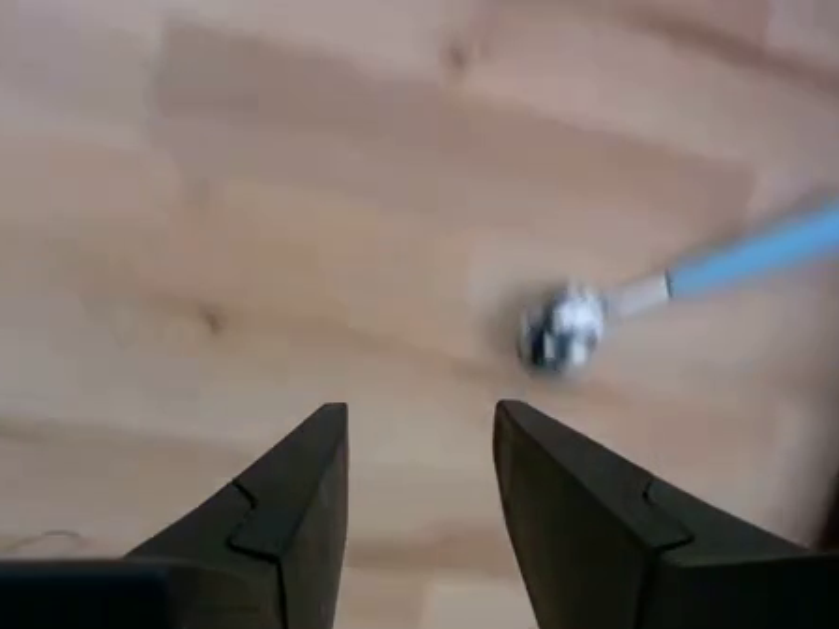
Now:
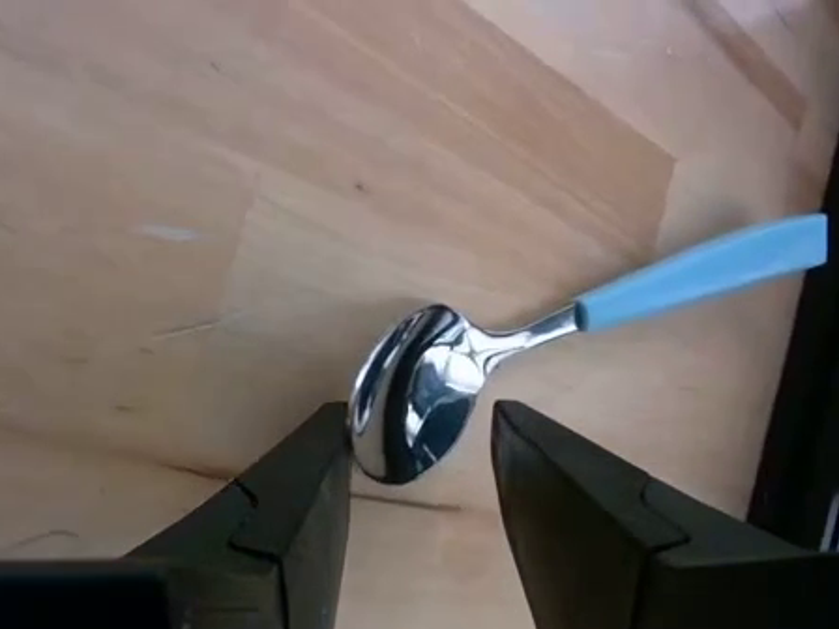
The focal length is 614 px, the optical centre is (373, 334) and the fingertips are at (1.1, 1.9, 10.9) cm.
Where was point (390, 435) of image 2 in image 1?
[541, 352]
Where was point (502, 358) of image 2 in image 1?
[618, 310]
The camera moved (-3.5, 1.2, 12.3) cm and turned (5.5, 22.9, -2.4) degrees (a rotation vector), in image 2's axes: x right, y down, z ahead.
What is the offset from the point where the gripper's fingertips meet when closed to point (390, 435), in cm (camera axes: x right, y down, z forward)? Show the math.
Match in image 1: (541, 352)
Lens distortion: small
Corrected for the turn = (541, 352) rotated by (-5.5, -22.9, 2.4) degrees = (289, 413)
Disparity in x = 289 - 390 = -101 px
Pixels from centre = 289 - 373 = -84 px
Depth = (focal length * move right - pixels from centre * move ahead) / disparity = (614 * (-3.5) - (-84) * 12.3) / (-101) = (-2149 - (-1033.2)) / (-101) = -1115.8 / (-101) = 11.0 cm
Right of the camera = (x - centre x) * depth / focal length = (390 - 373) * 11.0 / 614 = 0.3 cm
Down from the camera = (y - centre y) * depth / focal length = (435 - 334) * 11.0 / 614 = 1.8 cm
From the fingertips = (right, down, depth) - fingertips = (0.3, 1.8, 11.0) - (1.1, 1.9, 10.9) = (-0.8, -0.1, 0.1) cm
Would closing now pinch that exact spot? yes
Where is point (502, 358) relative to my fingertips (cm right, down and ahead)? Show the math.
Match in image 1: (618, 310)
Lens distortion: small
Corrected for the turn = (618, 310) rotated by (-5.5, -22.9, 2.4) degrees = (360, 374)
Disparity in x = 360 - 502 = -142 px
Pixels from centre = 360 - 373 = -13 px
Depth = (focal length * move right - pixels from centre * move ahead) / disparity = (614 * (-3.5) - (-13) * 12.3) / (-142) = (-2149 - (-159.9)) / (-142) = -1989.1 / (-142) = 14.0 cm
Right of the camera = (x - centre x) * depth / focal length = (502 - 373) * 14.0 / 614 = 2.9 cm
Down from the camera = (y - centre y) * depth / focal length = (358 - 334) * 14.0 / 614 = 0.5 cm
From the fingertips = (right, down, depth) - fingertips = (2.9, 0.5, 14.0) - (1.1, 1.9, 10.9) = (1.8, -1.4, 3.1) cm
Would closing now pinch that exact spot? no
